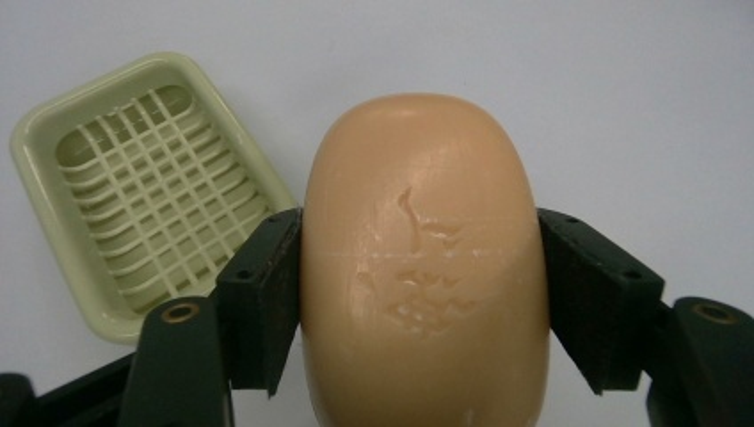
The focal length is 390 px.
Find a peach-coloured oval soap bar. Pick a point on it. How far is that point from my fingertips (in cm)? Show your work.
Where the fingertips would meet: pixel (410, 239), depth: about 11.4 cm
Peach-coloured oval soap bar: pixel (425, 324), depth: about 7.2 cm
Forward = object depth - fingertip depth = 7.2 - 11.4 = -4.2 cm
Right of the fingertips: about -0.1 cm
Down from the fingertips: about 1.3 cm
Straight-line distance = sqrt(forward^2 + right^2 + down^2) = sqrt((-4.2)^2 + (-0.1)^2 + 1.3^2) = 4.4 cm
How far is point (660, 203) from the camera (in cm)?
19.0
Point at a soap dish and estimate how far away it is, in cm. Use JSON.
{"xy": [153, 182], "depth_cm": 17.5}
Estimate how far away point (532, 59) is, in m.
0.225
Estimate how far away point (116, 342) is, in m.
0.134
